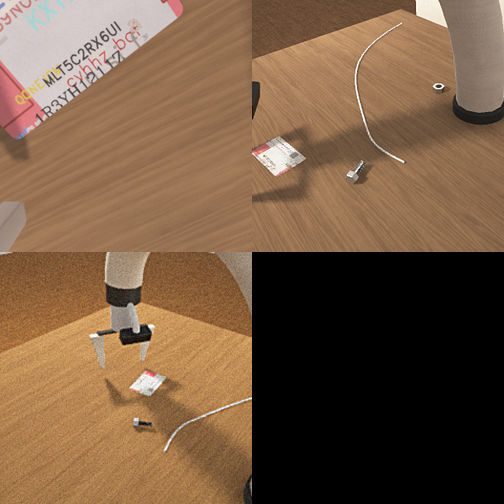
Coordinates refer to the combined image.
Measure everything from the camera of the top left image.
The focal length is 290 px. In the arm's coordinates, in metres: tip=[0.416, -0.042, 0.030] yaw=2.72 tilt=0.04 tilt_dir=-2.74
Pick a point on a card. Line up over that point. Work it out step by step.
Card: pixel (56, 51)
Where the gripper would land: (151, 184)
Error right in the picture ≈ -0.035 m
Error up in the picture ≈ 0.058 m
Picture right, in the arm's axes = (cos(yaw), sin(yaw)) = (cos(2.72), sin(2.72)) = (-0.912, 0.409)
Picture up, in the arm's axes = (-sin(yaw), cos(yaw)) = (-0.409, -0.912)
Move = error right × picture right + error up × picture up = -0.035 × (-0.912, 0.409) + 0.058 × (-0.409, -0.912) = (0.008, -0.067) m
Goal = tip + move = (0.416, -0.042) + (0.008, -0.067) = (0.424, -0.109) m
Length of the move = √(0.008² + (-0.067)²) = 0.067 m
Lined up before moving (within 0.02 m)? 0.067 ≥ 0.02, so no
